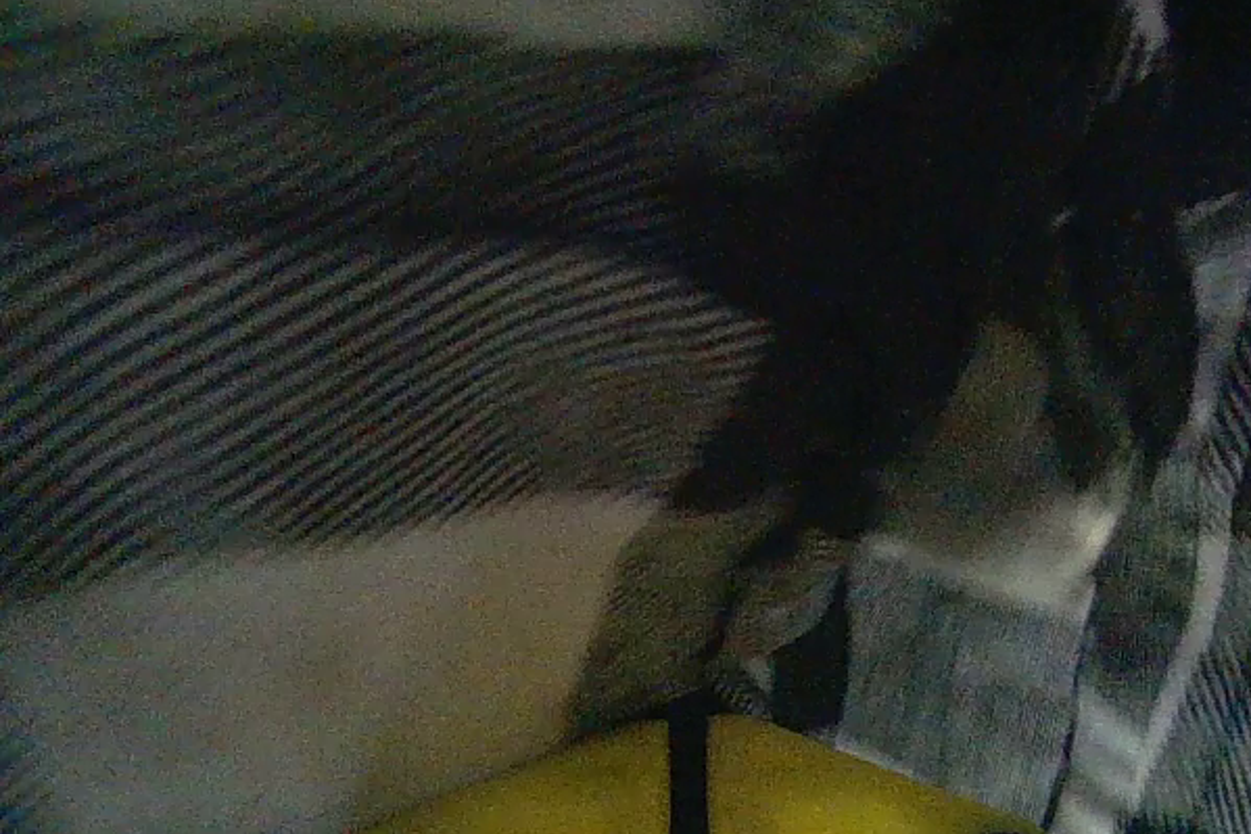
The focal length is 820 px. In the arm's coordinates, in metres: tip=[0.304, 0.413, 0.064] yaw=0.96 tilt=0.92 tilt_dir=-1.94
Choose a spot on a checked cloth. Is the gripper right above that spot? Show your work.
Checked cloth: at (418, 477)
Spot straight below the gripper: (781, 688)
Offset right in the image ≈ -0.006 m
Offset up in the image ≈ 0.047 m
Image right, in the arm's axes = (cos(yaw), sin(yaw)) = (cos(0.96), sin(0.96)) = (0.574, 0.819)
Image up, in the arm's axes = (-sin(yaw), cos(yaw)) = (-0.819, 0.574)
Move = offset right * image right + offset up * image up = -0.006 * (0.574, 0.819) + 0.047 * (-0.819, 0.574) = (-0.042, 0.022) m
Goal = tip + move = (0.304, 0.413) + (-0.042, 0.022) = (0.262, 0.435) m
Length of the move = sqrt((-0.042)^2 + 0.022^2) = 0.047 m
Lined up (within 0.02 m)? 0.047 >= 0.02, so no
